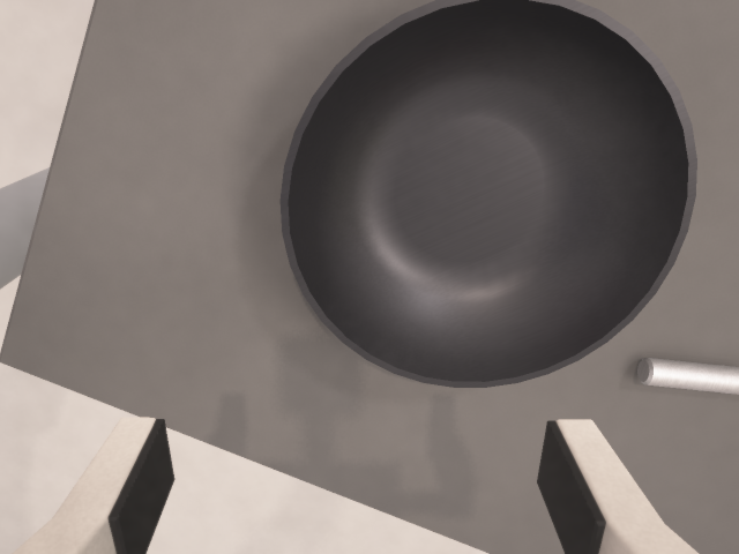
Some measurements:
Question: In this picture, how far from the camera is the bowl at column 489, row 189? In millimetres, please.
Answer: 244 mm.

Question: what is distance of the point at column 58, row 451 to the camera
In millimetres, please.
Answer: 1098 mm.

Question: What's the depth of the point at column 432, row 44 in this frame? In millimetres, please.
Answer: 206 mm.

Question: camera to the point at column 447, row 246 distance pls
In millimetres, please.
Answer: 254 mm.

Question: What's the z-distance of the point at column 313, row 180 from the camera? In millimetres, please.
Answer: 222 mm.

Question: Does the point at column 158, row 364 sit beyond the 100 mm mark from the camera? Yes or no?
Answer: Yes.

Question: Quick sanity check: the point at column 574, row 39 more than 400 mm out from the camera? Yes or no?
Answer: No.

